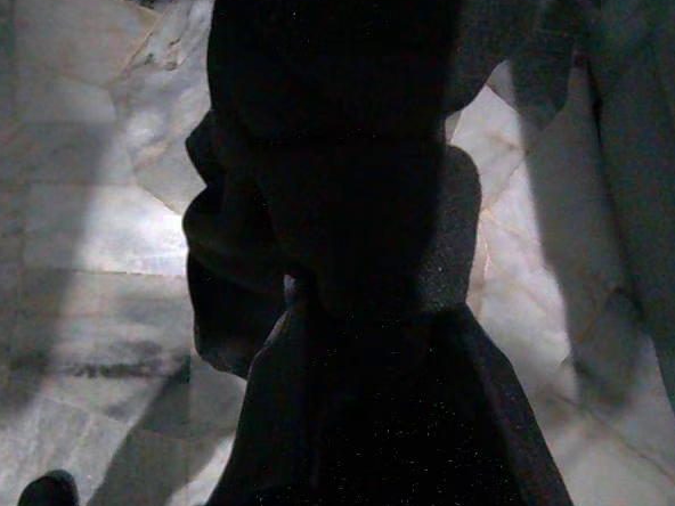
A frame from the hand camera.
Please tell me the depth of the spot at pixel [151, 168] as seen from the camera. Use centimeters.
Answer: 76
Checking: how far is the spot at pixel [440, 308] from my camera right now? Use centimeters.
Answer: 7
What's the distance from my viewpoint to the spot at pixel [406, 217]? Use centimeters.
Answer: 7
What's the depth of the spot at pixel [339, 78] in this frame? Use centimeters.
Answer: 6
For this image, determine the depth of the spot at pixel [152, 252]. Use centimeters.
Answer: 71
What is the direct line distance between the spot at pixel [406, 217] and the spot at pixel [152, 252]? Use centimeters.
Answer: 71
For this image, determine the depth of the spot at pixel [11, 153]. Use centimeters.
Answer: 76
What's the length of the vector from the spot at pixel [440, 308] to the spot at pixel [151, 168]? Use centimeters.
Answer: 78
